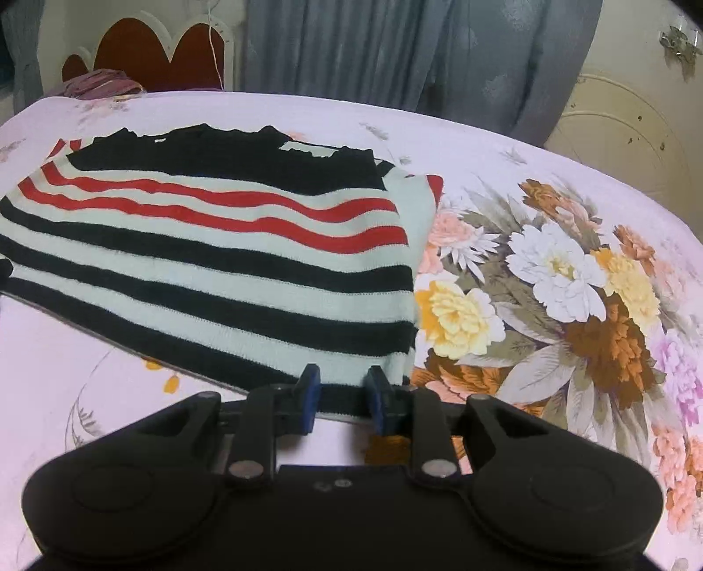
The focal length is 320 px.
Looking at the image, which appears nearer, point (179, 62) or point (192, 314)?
point (192, 314)

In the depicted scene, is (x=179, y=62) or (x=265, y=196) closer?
(x=265, y=196)

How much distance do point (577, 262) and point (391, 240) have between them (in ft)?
0.706

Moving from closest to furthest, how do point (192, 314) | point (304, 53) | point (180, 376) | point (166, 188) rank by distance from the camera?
point (180, 376) → point (192, 314) → point (166, 188) → point (304, 53)

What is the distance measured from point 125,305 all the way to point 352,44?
1491 mm

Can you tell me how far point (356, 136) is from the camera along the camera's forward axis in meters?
0.384

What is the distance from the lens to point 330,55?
1174 mm

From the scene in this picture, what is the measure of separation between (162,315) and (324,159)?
0.224 metres

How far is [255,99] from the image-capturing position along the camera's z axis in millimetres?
465

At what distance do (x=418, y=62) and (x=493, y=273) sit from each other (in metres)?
1.356

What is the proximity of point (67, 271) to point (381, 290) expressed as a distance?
0.232 m

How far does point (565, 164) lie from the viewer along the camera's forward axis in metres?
0.485

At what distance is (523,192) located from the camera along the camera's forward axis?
35.3cm

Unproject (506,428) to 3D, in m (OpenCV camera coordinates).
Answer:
(0.043, 0.035, 0.074)

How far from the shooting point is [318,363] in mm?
164

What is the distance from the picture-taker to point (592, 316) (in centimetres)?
22.0

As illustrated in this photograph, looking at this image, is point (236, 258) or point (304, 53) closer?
point (236, 258)

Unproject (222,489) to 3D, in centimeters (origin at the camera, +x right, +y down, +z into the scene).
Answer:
(-2.2, 3.5, 5.0)

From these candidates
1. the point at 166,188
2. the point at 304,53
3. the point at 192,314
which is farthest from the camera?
the point at 304,53

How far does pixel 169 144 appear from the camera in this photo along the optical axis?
0.317m

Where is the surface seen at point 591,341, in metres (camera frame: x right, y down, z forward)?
(0.195, 0.034, 0.202)

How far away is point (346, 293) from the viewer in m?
0.195

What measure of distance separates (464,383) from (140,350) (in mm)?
182
